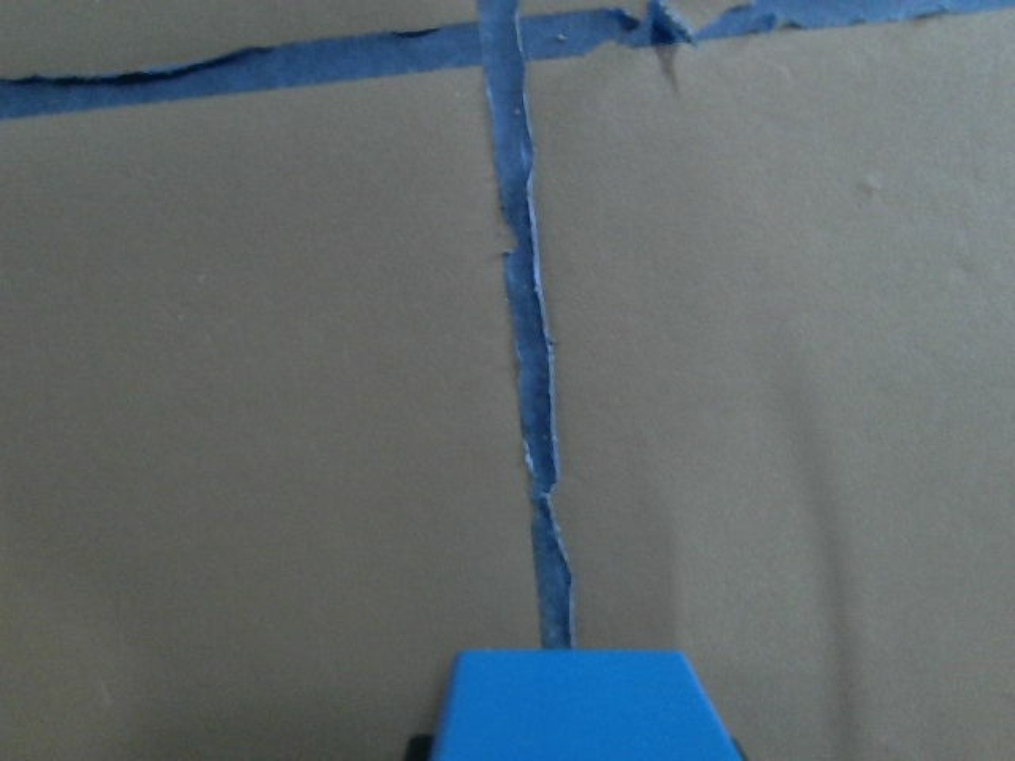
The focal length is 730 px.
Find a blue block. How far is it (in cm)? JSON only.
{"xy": [519, 704], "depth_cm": 14.2}
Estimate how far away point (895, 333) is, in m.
0.170
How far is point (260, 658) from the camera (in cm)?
17.4
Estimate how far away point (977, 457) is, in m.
0.171
